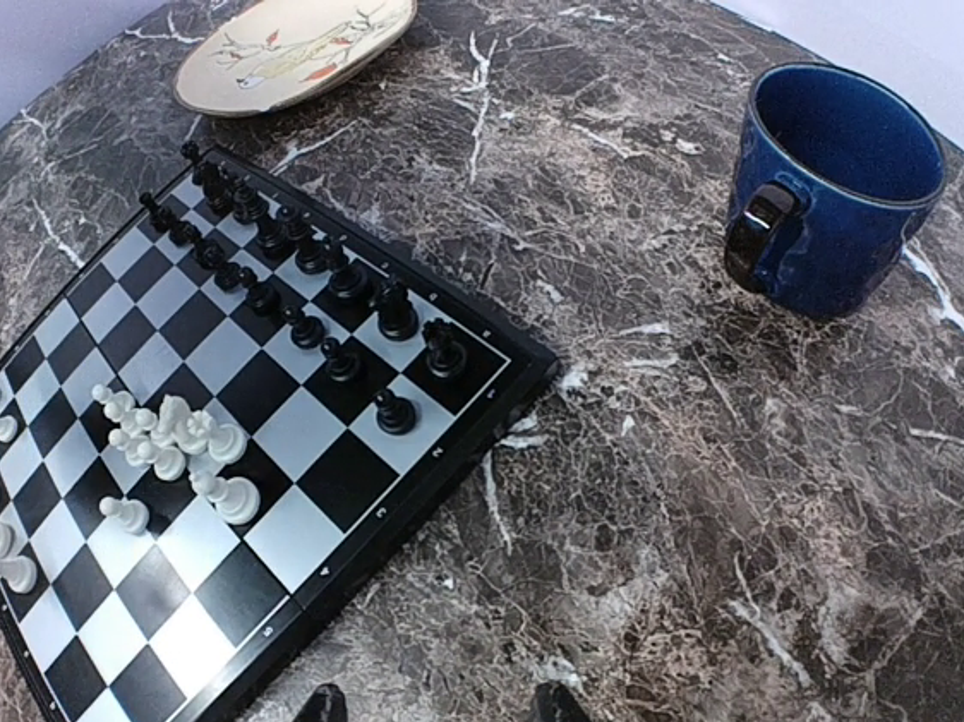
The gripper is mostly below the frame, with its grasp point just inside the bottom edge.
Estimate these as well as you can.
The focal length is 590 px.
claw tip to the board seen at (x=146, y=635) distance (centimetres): 18
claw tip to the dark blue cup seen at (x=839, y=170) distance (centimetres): 29
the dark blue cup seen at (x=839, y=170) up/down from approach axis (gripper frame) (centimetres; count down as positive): -10
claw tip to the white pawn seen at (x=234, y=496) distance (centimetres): 16
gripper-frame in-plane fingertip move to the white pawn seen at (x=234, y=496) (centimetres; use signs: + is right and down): -8, 4
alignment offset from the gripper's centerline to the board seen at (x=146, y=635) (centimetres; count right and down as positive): -13, 9
